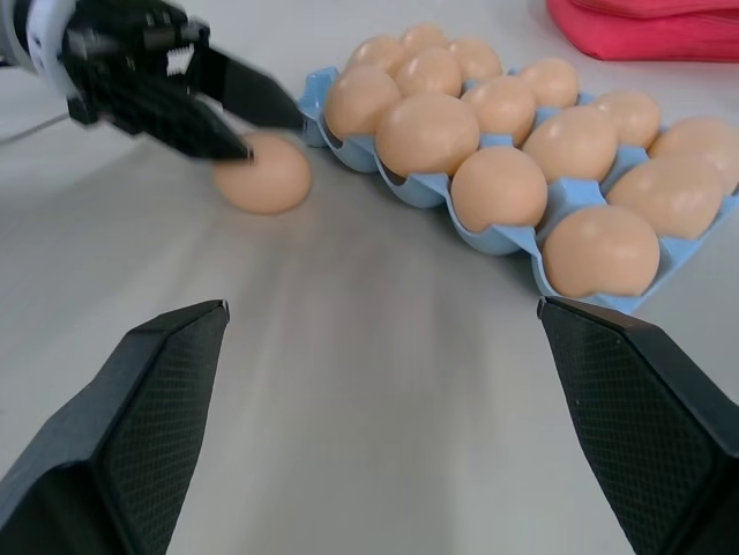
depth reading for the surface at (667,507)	62 mm
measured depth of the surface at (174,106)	196 mm
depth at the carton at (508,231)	192 mm
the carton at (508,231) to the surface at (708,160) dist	102 mm
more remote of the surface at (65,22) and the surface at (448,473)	The surface at (65,22)
